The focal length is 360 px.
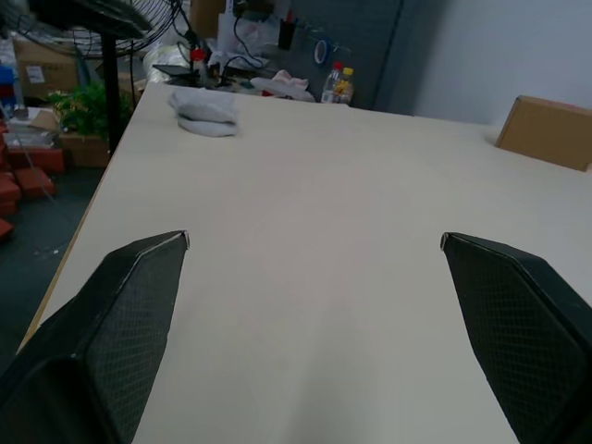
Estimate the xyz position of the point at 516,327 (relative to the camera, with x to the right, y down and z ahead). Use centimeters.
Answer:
(4.2, 2.2, 7.0)

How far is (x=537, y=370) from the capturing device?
0.064 m

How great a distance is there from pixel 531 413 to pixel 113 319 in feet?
0.250

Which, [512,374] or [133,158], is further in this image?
[133,158]

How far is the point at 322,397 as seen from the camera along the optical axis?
0.152 m

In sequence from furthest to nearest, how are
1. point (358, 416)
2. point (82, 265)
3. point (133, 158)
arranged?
1. point (133, 158)
2. point (82, 265)
3. point (358, 416)

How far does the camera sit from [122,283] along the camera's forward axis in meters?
0.066

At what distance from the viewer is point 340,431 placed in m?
0.139

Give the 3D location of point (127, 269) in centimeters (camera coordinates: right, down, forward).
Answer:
(-3.3, 1.0, 6.9)

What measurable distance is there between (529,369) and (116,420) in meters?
0.074

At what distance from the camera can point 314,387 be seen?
0.156 metres

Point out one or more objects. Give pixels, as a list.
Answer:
- black standing fan (101, 22)
- dark grey partition (370, 46)

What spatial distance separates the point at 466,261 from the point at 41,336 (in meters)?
0.090

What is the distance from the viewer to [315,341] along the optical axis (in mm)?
178

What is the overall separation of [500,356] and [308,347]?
113 millimetres

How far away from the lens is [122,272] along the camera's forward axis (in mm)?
68

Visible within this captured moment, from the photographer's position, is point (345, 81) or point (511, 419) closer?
point (511, 419)

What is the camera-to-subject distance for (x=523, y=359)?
0.068m
